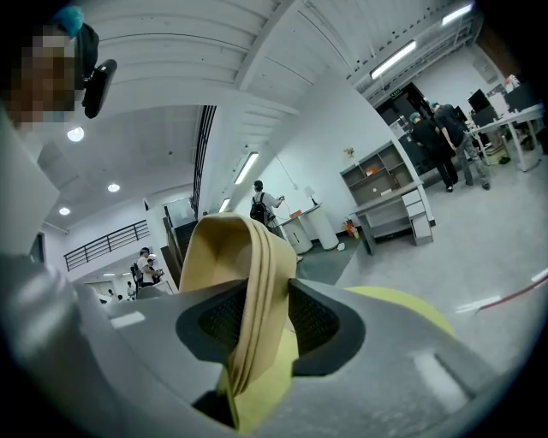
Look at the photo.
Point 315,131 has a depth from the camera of 185 centimeters.
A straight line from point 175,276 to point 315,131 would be 335 centimeters long.
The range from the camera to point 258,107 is 169 centimeters.
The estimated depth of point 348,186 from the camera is 174 centimeters.
